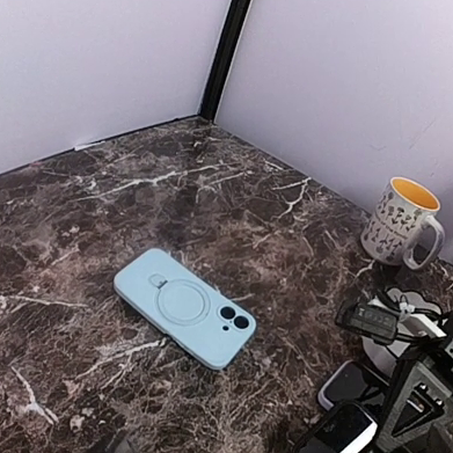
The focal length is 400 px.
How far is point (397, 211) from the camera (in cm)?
56.8
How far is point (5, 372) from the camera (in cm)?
29.3
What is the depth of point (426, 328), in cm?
31.0
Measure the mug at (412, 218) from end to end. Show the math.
Physical size ~ 13.5 cm
Edge pixels: (389, 264), (428, 190)
Size in pixels = sqrt((428 - 389)**2 + (264 - 190)**2) = 84 px
